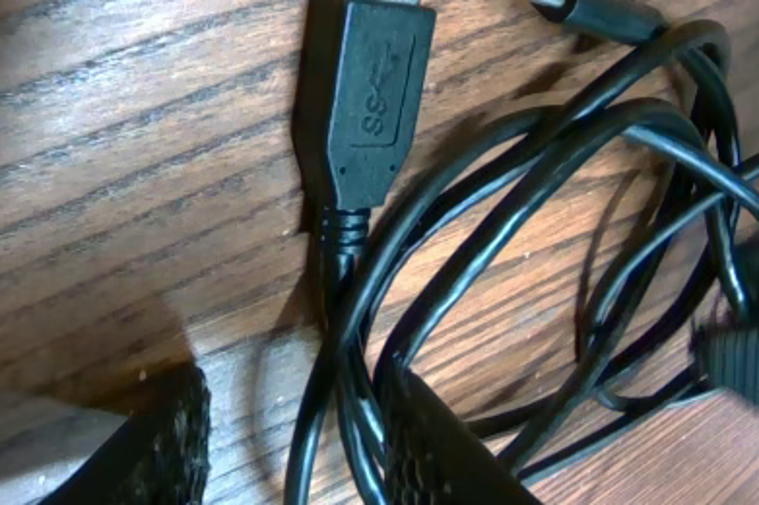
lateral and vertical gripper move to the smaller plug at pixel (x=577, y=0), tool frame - right 4 centimetres, up 5 centimetres
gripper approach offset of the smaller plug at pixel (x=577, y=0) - 3 centimetres
